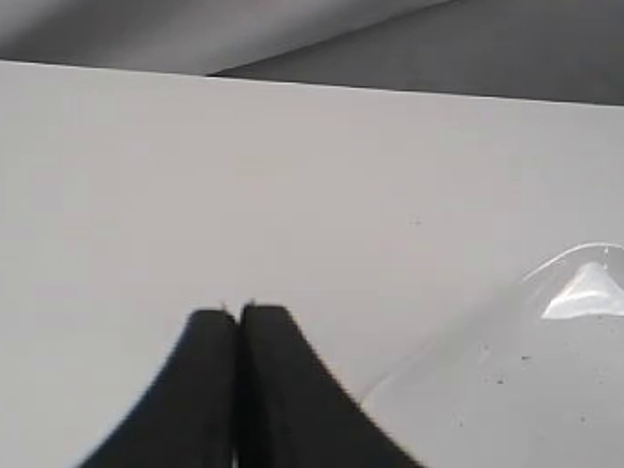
Relative to the camera, point (x=212, y=69) sits at a depth of eighty-six centimetres.
Relative to the camera, point (x=196, y=284) sits at a depth of forty-six centimetres.
Relative to the camera, point (x=535, y=422) sits at a depth of forty centimetres.
Relative to the camera, point (x=490, y=454) sits at a depth of thirty-eight centimetres.
Relative to the camera, point (x=574, y=409) sits at a depth of forty-one centimetres.
